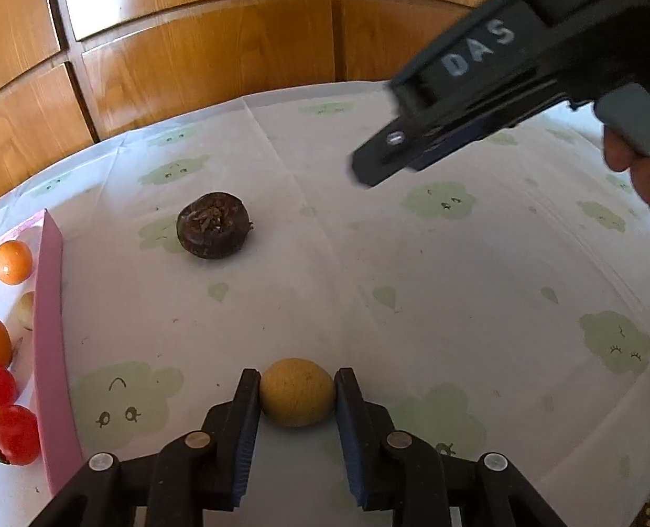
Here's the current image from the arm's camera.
Prompt: Can you tell me which is farther away, the pink tray at (53,328) or the spot at (524,127)?
Response: spot at (524,127)

Prompt: Taking depth into account, what's the distance between the spot at (557,267) and the pink tray at (53,328) (metres)? Digits only.
Response: 0.30

Prompt: Of the two, the spot at (302,506) and the spot at (513,388), which is closest to the camera?
Response: spot at (302,506)

